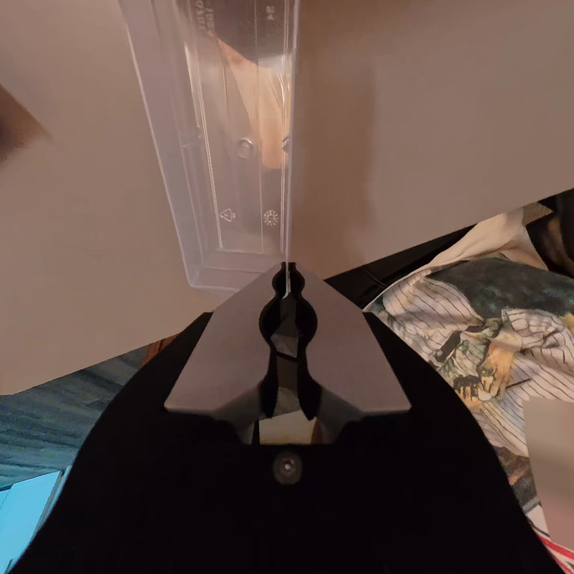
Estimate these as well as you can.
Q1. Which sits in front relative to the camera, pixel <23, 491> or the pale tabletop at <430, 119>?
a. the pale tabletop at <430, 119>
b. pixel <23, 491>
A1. a

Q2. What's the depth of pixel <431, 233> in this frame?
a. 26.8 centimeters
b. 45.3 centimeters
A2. a

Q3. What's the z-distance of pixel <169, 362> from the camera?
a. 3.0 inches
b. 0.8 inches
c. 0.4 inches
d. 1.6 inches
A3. a

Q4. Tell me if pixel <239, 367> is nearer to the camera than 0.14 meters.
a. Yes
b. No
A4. a

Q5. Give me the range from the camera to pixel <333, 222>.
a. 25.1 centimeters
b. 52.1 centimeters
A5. a

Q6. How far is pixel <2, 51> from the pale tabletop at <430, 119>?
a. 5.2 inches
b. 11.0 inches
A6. b

